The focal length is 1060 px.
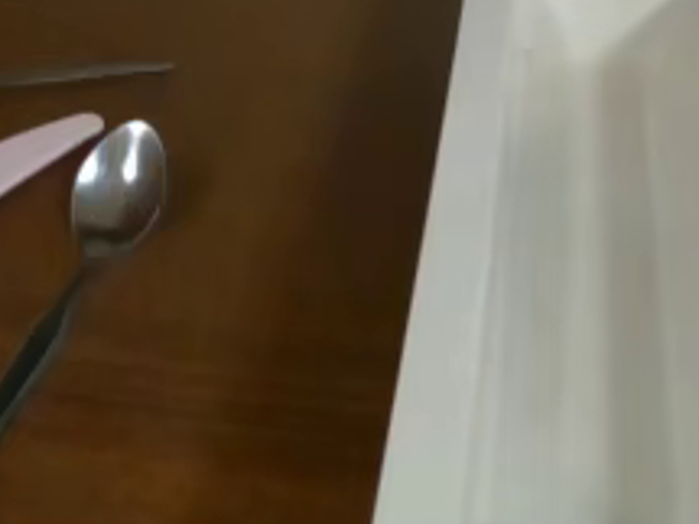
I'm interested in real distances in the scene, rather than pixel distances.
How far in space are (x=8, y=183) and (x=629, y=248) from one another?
0.642 ft

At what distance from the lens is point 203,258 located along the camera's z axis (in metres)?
0.324

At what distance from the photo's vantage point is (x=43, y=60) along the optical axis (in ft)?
1.268

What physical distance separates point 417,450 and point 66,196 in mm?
166

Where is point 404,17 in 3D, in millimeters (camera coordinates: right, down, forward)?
(23, -100, 432)

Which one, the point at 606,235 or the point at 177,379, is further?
the point at 606,235

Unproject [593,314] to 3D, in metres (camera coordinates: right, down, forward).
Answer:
(0.076, 0.016, 0.323)

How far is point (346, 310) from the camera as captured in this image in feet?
1.032

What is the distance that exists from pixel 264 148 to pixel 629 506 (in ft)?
0.561

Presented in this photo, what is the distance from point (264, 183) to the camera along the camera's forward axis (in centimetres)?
35.1

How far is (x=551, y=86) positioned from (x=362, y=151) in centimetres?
8.8

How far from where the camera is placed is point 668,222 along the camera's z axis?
1.121 feet

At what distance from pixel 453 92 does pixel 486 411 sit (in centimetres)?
9.1

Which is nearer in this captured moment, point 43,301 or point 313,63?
point 43,301

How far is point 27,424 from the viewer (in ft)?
0.911

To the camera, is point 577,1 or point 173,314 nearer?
point 173,314

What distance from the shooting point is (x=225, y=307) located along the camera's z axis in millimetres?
312

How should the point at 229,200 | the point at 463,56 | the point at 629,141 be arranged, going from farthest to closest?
the point at 629,141, the point at 229,200, the point at 463,56

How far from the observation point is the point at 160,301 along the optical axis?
0.311 m

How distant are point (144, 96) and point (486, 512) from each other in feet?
0.638

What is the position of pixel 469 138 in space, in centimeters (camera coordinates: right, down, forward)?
(3.3, -3.4, 28.8)

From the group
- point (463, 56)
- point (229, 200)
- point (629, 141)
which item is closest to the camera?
point (463, 56)

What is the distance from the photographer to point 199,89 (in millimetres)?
383
